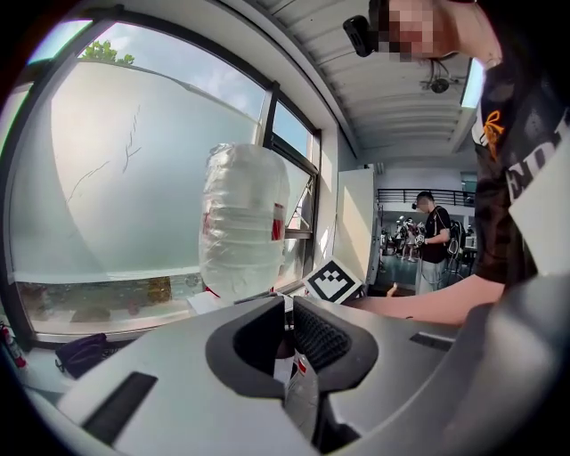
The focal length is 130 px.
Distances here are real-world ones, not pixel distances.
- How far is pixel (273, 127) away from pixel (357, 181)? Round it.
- 1.1 m
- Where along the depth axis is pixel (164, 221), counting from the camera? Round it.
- 0.6 m
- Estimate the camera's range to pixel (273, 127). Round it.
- 1.2 m
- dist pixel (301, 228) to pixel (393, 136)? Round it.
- 2.3 m
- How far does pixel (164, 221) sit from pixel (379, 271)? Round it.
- 3.4 m
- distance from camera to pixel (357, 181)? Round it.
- 1.4 m
